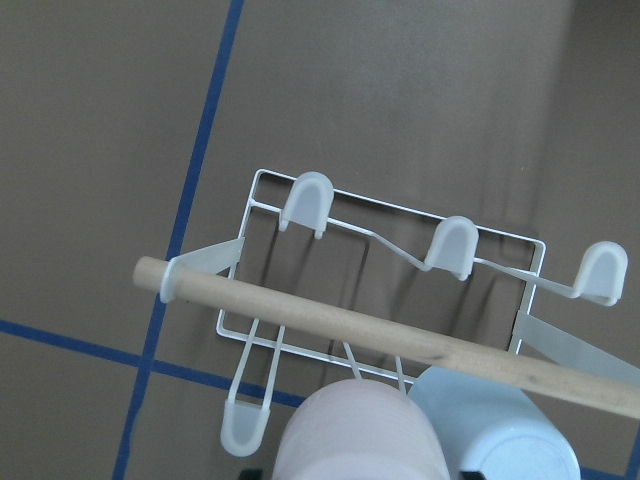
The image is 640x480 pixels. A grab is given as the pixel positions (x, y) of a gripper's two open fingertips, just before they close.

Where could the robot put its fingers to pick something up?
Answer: [[270, 194], [350, 218]]

